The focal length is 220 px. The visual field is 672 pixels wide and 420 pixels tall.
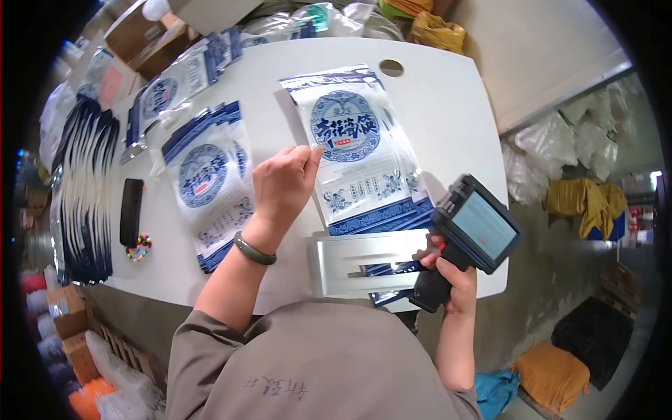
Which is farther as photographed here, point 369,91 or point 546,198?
point 546,198

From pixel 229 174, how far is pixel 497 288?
59.0cm

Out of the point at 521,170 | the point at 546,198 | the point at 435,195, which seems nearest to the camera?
the point at 435,195

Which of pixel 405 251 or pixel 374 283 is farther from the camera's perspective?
pixel 405 251

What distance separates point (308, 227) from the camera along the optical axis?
0.37 meters

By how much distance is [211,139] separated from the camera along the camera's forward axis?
1.129ft

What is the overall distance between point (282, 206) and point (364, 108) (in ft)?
0.71

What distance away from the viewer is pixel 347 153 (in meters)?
0.33

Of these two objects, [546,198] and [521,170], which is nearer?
[521,170]

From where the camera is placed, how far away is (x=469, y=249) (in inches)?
10.78

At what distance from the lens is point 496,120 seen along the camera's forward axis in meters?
0.82

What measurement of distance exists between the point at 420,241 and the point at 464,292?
14.1 centimetres

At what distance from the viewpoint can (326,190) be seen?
326 millimetres

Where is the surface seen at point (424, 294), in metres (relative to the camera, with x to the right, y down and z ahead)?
(0.137, 0.120, 0.326)

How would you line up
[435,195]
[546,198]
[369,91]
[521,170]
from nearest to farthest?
[369,91], [435,195], [521,170], [546,198]

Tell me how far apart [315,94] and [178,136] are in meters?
0.32

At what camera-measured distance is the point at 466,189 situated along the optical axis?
0.837ft

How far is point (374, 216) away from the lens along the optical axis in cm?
34.5

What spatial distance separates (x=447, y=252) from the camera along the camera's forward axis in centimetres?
29.4

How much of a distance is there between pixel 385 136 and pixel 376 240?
0.18 m

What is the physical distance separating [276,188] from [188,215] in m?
0.23

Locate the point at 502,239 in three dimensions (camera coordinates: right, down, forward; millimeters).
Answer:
(237, 25, 252)

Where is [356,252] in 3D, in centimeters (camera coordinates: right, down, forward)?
(2.5, 5.1, 37.0)
